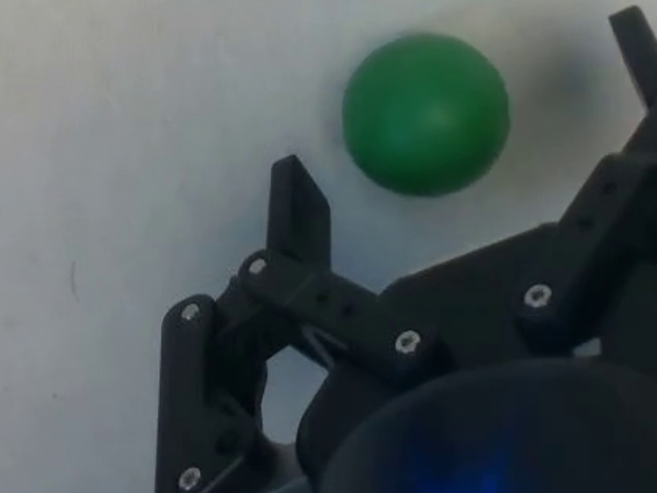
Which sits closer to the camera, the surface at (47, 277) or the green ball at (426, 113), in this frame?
The green ball at (426, 113).

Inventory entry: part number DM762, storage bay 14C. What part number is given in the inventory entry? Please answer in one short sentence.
The part number is DM762.

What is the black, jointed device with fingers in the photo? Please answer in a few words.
A robotic gripper

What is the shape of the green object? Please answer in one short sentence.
The green object is round, like a sphere.

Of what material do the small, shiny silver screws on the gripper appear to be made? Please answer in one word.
Metal

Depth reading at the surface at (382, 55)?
About 0.24 metres.

